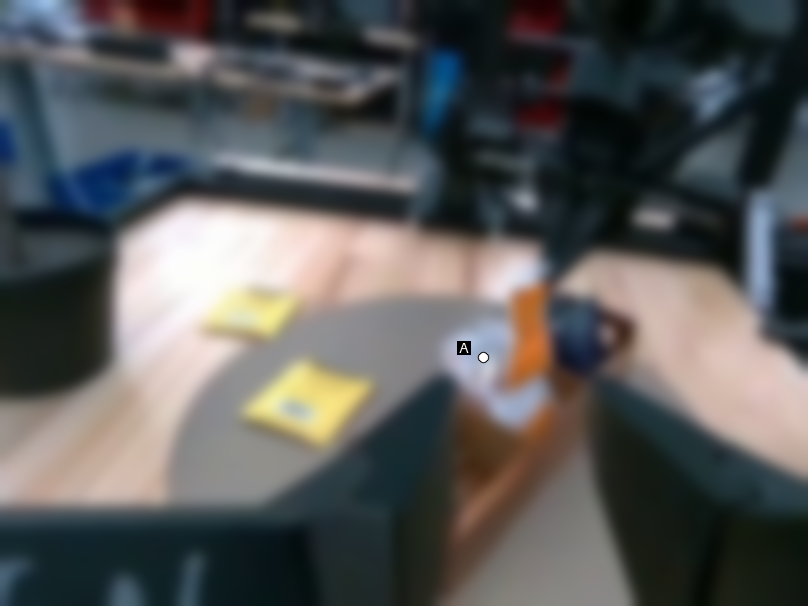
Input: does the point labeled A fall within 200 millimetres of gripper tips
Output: no
